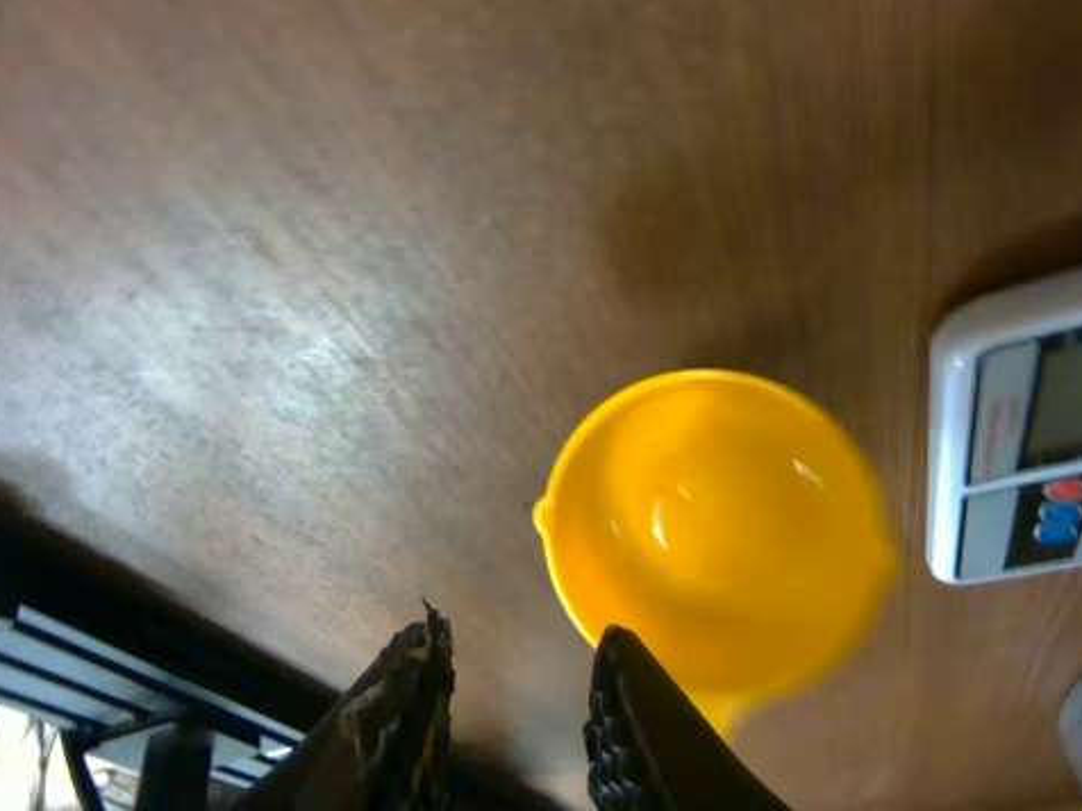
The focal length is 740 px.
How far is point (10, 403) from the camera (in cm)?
17.8
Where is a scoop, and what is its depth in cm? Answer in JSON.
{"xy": [710, 512], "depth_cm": 16.1}
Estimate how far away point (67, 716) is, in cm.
26.7
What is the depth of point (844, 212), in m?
0.168
